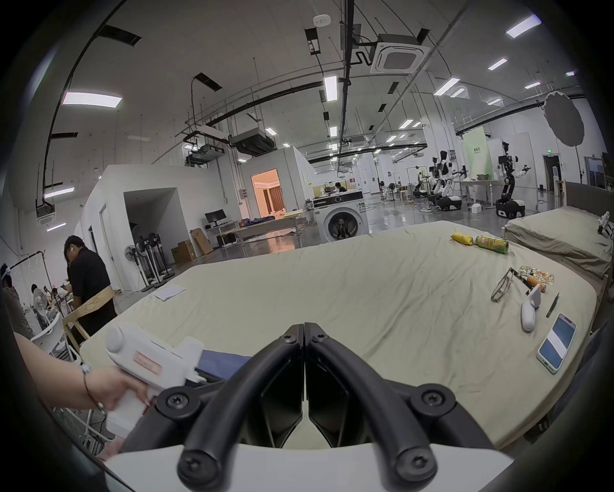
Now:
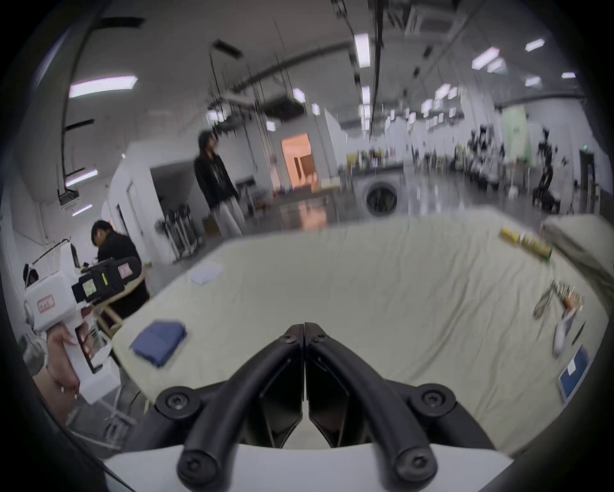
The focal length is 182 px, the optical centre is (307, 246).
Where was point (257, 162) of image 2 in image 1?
[227, 195]
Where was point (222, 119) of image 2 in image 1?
[196, 149]
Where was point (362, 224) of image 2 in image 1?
[318, 245]
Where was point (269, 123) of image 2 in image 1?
[240, 158]
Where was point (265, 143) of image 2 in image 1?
[236, 177]
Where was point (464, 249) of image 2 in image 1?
[413, 255]
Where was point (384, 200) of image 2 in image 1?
[346, 225]
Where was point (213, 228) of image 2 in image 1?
[182, 258]
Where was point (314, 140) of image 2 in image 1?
[283, 175]
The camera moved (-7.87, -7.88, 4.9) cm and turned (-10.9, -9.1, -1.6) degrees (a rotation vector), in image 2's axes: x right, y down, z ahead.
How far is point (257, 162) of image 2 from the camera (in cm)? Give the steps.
Same point in image 1: (227, 195)
Lens distortion: too large to triangulate
Depth by eye ≈ 630.2 cm
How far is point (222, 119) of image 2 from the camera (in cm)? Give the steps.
Same point in image 1: (196, 149)
Lens distortion: too large to triangulate
Depth by eye ≈ 471.4 cm
